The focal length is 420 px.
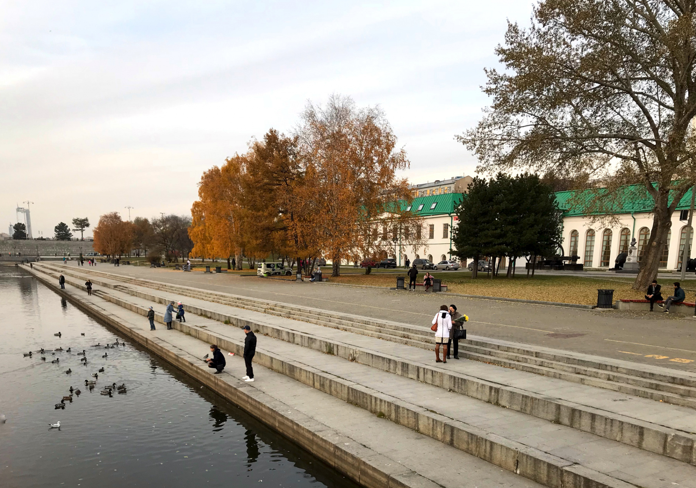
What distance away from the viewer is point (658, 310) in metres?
18.1

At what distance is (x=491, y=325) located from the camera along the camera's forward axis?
15.8m

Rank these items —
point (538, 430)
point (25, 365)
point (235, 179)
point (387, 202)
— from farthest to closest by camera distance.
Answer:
point (235, 179), point (387, 202), point (25, 365), point (538, 430)

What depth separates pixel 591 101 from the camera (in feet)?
72.8

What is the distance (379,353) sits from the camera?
41.3ft

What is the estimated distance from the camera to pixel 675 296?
17.5m

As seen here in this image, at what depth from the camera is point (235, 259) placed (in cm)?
6697

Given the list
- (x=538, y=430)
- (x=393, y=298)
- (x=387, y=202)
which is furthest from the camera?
(x=387, y=202)

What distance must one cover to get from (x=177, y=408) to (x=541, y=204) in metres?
32.2

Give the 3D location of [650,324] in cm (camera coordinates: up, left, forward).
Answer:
(-296, -1105, 1537)

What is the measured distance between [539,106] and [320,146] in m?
19.4

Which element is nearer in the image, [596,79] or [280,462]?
[280,462]

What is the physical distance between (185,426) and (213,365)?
2.68m

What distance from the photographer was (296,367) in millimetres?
12217

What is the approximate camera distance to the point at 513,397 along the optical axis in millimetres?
8792

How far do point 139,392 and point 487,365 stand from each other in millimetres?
10584

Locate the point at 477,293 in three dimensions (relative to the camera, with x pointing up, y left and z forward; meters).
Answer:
(-3.01, -7.95, 25.72)

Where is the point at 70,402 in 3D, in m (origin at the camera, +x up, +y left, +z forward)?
(-4.65, 8.13, 12.17)

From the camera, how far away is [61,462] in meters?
8.82

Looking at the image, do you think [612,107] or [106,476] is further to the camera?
[612,107]

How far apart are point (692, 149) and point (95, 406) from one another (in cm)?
2350

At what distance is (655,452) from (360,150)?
107 feet

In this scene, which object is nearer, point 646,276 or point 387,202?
point 646,276
